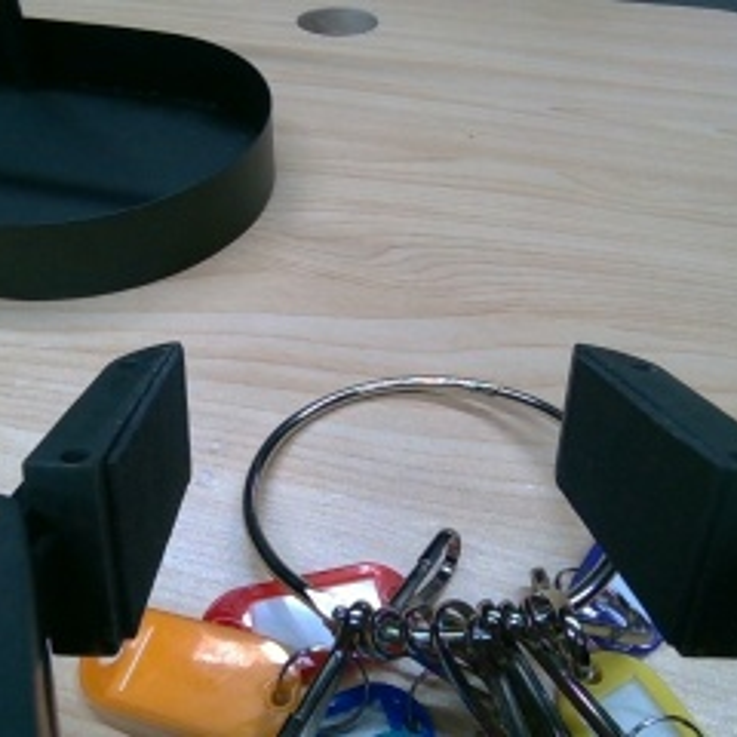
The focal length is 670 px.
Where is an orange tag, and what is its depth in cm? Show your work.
Position in the image: (194, 683)
Edges: (81, 666), (298, 681)
Size in the image = sqrt((298 - 81)^2 + (681 - 666)^2) = 218 px
True size ≈ 4.5 cm
Depth = focal length * true size / size in the image = 670 * 4.5 / 218 = 13.8 cm
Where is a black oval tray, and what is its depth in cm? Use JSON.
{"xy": [4, 158], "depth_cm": 28.5}
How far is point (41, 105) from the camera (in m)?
0.317
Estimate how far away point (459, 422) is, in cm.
18.6
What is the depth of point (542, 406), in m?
0.185
